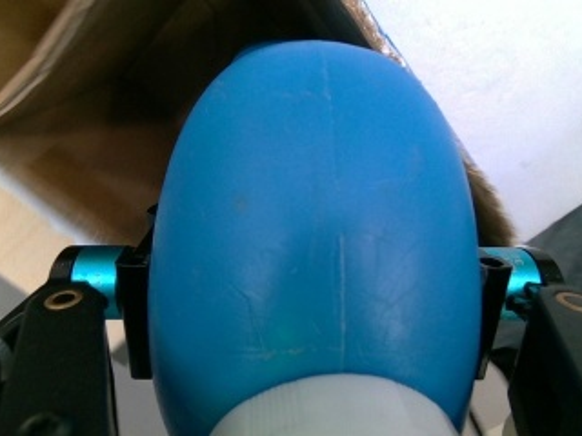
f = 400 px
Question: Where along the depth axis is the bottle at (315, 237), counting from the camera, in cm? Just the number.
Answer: 6.5

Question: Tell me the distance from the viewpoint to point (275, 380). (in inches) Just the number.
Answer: 2.4

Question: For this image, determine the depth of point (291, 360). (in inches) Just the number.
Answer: 2.4

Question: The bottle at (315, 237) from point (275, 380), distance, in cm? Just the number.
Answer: 2.3

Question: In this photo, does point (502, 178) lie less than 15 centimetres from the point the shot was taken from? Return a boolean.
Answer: false

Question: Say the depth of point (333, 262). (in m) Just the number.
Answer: 0.065

